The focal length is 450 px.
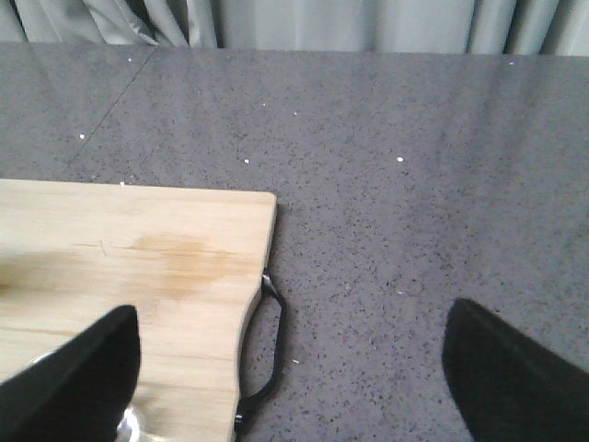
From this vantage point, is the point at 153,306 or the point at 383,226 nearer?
the point at 153,306

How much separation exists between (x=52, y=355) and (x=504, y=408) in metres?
0.089

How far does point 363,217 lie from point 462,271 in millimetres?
91

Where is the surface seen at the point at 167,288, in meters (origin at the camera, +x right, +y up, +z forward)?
(-0.093, -0.055, 0.320)

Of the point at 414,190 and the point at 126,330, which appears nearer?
the point at 126,330

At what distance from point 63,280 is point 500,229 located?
0.344 metres

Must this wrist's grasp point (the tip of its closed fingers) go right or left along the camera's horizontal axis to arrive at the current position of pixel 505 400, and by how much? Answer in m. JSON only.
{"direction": "right", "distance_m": 0.040}

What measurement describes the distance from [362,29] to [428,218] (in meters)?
0.340

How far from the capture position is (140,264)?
33.6 centimetres

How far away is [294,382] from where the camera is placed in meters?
0.287

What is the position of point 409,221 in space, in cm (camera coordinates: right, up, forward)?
(9.6, -0.9, 38.9)

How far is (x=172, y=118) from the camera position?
51.2 cm

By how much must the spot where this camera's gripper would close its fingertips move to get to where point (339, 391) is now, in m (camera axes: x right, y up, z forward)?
(0.025, -0.081, 0.165)

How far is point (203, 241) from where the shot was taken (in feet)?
1.155

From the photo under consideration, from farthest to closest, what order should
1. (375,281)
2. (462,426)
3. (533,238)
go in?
(533,238) → (375,281) → (462,426)

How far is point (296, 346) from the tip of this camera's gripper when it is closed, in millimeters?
196

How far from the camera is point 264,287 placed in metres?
0.327

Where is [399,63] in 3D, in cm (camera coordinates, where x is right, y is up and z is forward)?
(13.5, 19.6, 60.0)

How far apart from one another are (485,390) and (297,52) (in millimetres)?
591

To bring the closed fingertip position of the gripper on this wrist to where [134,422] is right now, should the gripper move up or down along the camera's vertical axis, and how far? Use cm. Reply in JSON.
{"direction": "down", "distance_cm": 8.6}

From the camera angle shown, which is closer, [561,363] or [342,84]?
[561,363]

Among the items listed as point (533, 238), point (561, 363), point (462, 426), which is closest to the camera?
point (561, 363)

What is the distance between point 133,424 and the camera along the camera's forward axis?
0.253 metres

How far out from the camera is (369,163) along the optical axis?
0.449 meters

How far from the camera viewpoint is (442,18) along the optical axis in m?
0.594

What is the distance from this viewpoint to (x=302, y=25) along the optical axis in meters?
0.613

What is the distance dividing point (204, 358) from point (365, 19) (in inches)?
19.71
